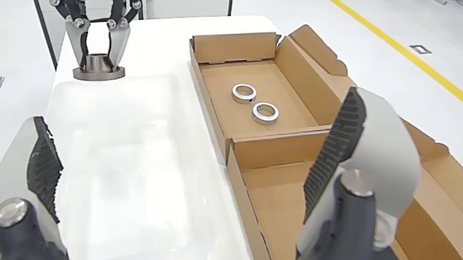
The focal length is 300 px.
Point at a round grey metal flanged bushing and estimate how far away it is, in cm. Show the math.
Position in the image: (98, 72)
Edges: (79, 67), (122, 67)
Apparent size = 122 - 79 = 43 px
True size ≈ 4.4 cm
Depth = focal length * true size / apparent size = 300 * 4.4 / 43 = 30.7 cm
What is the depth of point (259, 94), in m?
0.633
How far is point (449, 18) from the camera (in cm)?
274.4
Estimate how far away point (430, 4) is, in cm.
299.3
